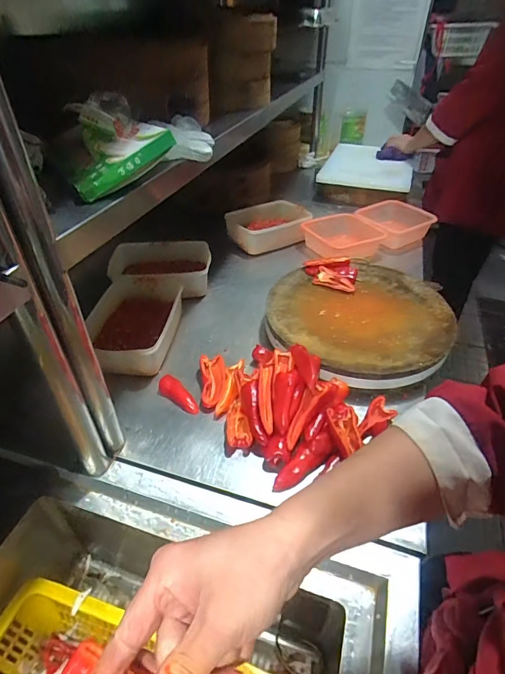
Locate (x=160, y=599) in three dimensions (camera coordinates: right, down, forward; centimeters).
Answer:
(-5.3, 15.0, 22.6)

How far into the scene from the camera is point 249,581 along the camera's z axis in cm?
22.1

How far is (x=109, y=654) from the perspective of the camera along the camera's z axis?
0.218m

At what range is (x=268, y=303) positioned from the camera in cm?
94.8

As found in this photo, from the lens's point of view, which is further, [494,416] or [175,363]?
[175,363]

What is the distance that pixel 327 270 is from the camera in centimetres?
101.4

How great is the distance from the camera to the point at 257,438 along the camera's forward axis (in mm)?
691

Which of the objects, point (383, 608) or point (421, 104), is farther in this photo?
point (421, 104)

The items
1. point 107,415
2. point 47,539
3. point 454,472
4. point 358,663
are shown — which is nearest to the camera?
point 454,472

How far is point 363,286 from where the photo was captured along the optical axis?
102.3 cm

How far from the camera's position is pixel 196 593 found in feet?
0.729

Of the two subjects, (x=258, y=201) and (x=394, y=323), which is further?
(x=258, y=201)

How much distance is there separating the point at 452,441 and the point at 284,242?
1099 millimetres

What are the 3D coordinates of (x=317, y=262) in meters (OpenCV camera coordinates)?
(0.174, -0.200, 1.054)

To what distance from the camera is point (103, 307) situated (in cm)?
98.1

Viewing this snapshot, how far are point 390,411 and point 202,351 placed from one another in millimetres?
440

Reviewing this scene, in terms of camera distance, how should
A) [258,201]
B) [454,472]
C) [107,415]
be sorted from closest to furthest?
[454,472], [107,415], [258,201]

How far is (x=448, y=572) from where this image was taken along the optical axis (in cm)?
52.9

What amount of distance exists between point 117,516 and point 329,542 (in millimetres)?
473

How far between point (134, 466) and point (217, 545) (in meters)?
0.487

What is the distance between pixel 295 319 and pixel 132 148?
47.8 centimetres

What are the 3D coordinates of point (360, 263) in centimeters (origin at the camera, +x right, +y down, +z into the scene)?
(29.2, -19.9, 106.8)

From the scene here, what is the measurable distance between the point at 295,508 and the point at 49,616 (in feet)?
2.094
